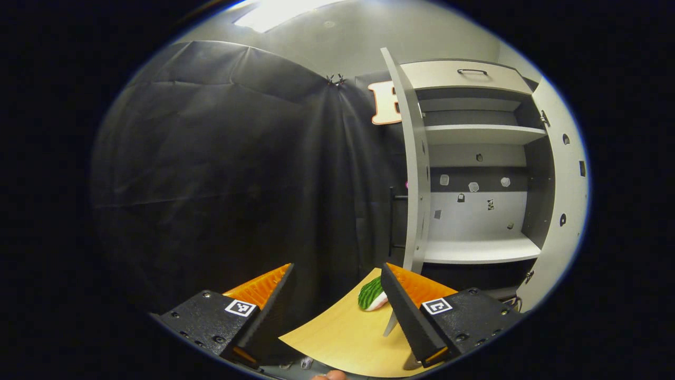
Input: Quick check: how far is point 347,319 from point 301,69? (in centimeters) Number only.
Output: 124.4
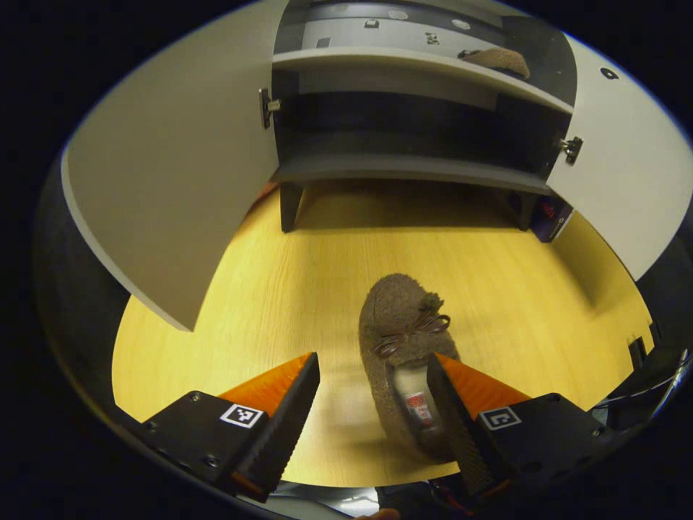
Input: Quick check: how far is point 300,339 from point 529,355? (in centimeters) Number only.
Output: 28.4
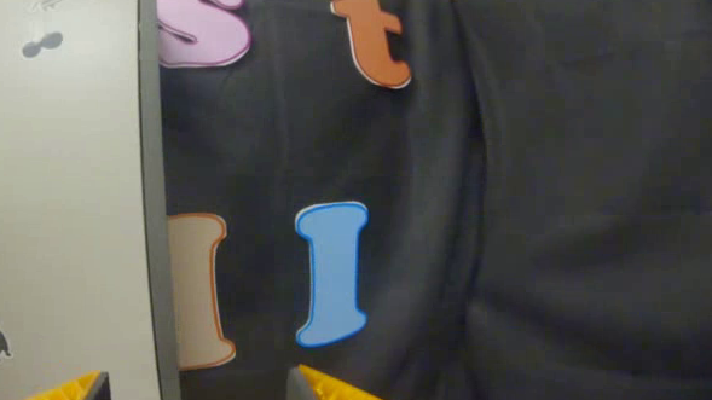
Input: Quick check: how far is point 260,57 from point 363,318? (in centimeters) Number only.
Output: 60.4
